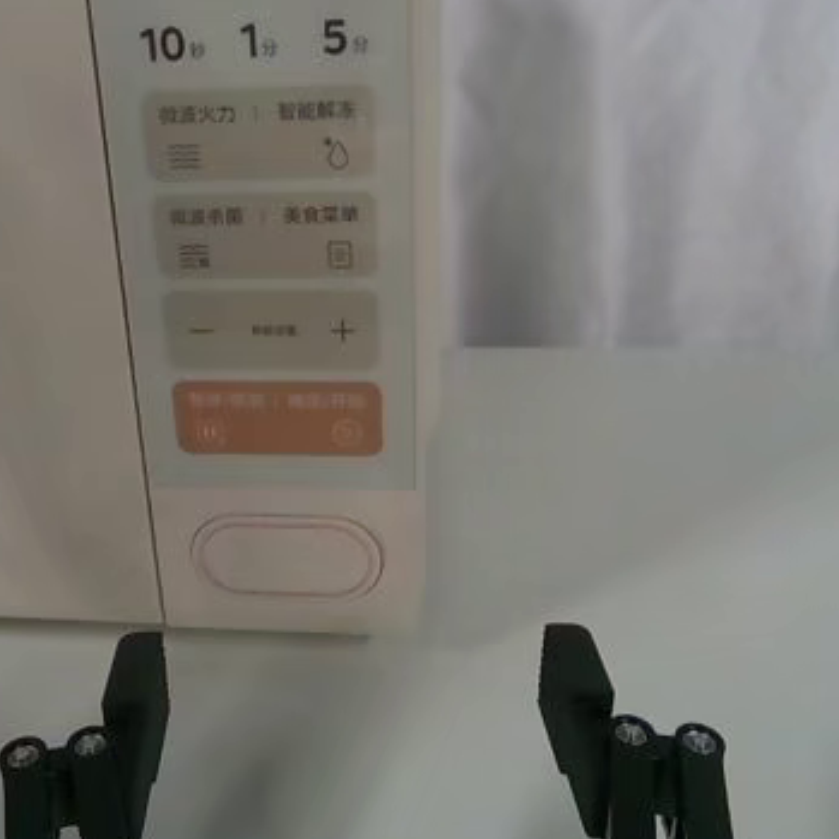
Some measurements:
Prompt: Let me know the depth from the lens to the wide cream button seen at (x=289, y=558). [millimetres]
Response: 285

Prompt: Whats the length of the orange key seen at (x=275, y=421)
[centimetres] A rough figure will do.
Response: 6

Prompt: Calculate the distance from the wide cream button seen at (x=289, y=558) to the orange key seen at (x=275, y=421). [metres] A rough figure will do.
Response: 0.05

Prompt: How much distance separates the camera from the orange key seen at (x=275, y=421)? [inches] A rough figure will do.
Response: 11

